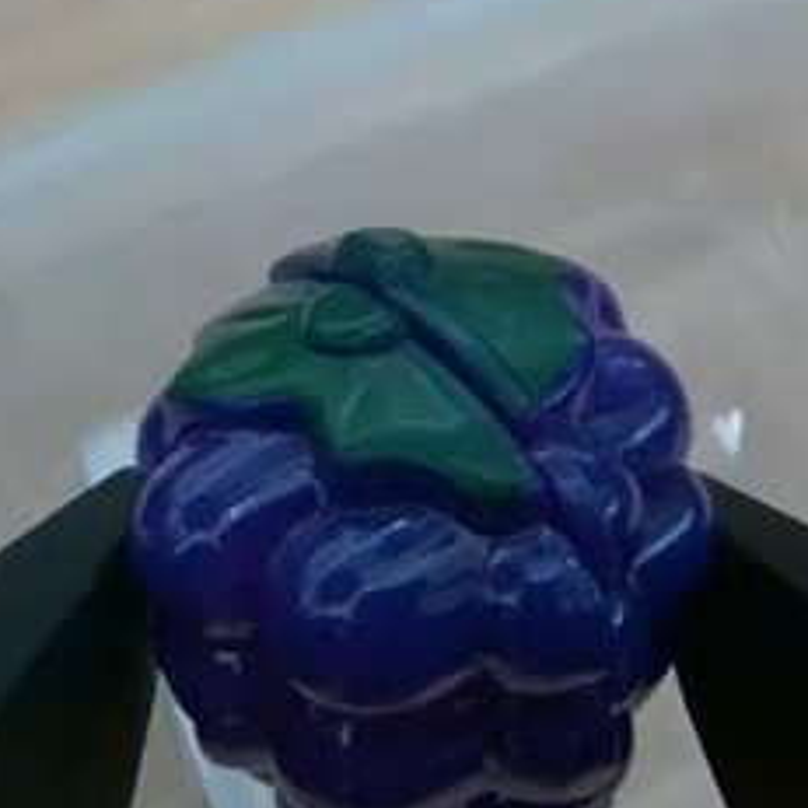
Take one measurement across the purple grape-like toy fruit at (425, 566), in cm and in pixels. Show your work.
True size: about 4.1 cm
Opposite edges: (133, 536), (683, 593)
Size in the image = sqrt((683 - 133)^2 + (593 - 536)^2) = 553 px
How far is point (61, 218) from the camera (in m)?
0.19
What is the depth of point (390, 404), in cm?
8.1
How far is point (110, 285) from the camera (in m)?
0.19
